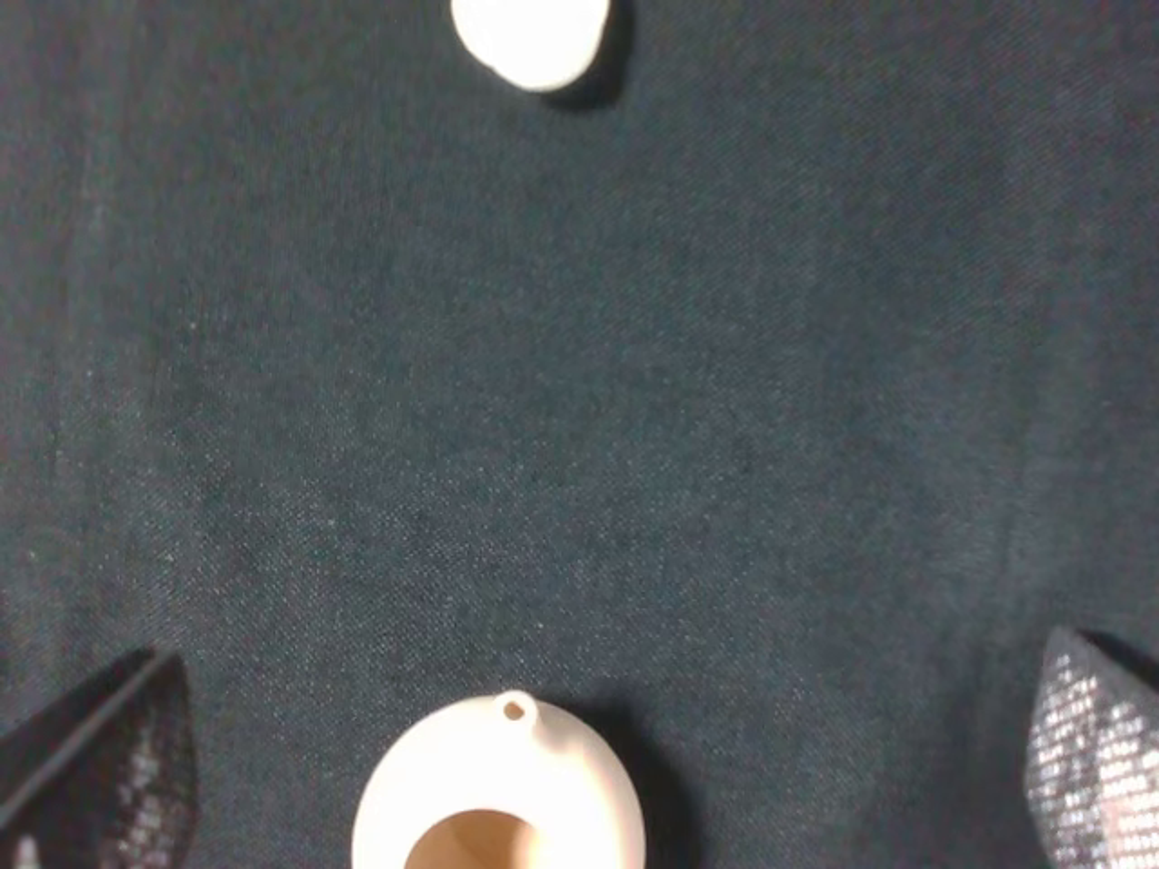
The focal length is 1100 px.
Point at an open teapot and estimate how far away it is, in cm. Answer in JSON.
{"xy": [498, 804], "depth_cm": 30.7}
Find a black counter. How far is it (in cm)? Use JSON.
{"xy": [815, 455], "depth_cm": 35.3}
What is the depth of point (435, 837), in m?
0.32
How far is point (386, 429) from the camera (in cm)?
36.3
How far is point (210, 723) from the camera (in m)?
0.37
